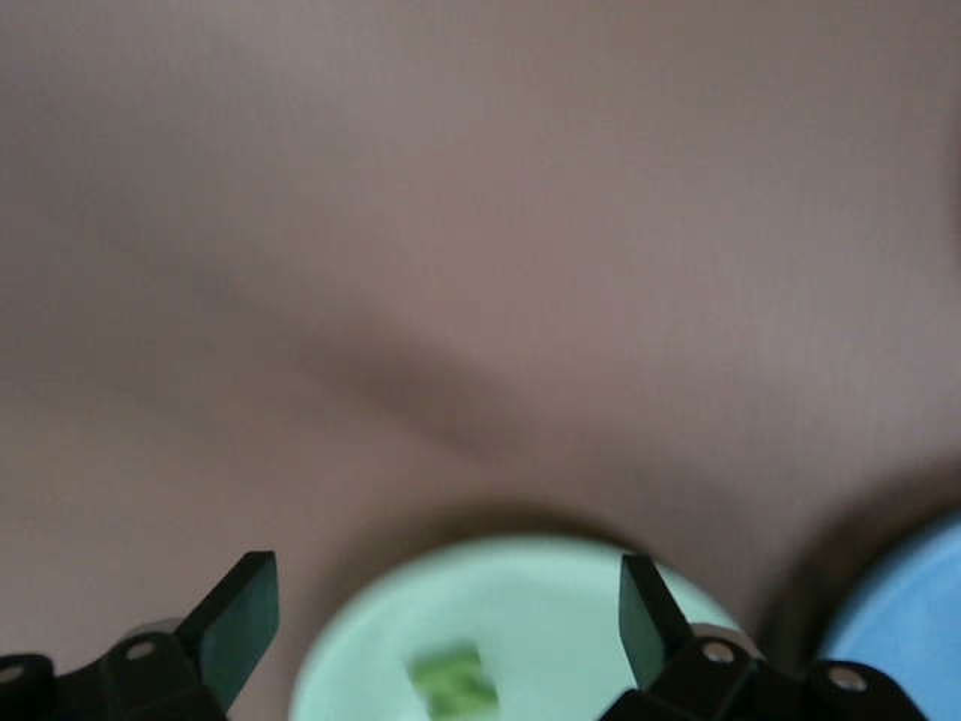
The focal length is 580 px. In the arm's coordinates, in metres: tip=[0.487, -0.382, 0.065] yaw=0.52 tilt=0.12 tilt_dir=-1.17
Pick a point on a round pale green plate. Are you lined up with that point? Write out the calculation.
Round pale green plate: pixel (529, 600)
Going straight down, the gripper lands at: (462, 481)
Offset right in the picture ≈ 0.027 m
Offset up in the picture ≈ -0.051 m
Picture right, in the arm's axes = (cos(yaw), sin(yaw)) = (cos(0.52), sin(0.52)) = (0.868, 0.497)
Picture up, in the arm's axes = (-sin(yaw), cos(yaw)) = (-0.497, 0.868)
Move = offset right · picture right + offset up · picture up = 0.027 · (0.868, 0.497) + (-0.051) · (-0.497, 0.868) = (0.049, -0.031) m
Goal = tip + move = (0.487, -0.382) + (0.049, -0.031) = (0.536, -0.413) m
Length of the move = √(0.049² + (-0.031)²) = 0.058 m
Lined up (within 0.02 m)? 0.058 ≥ 0.02, so no
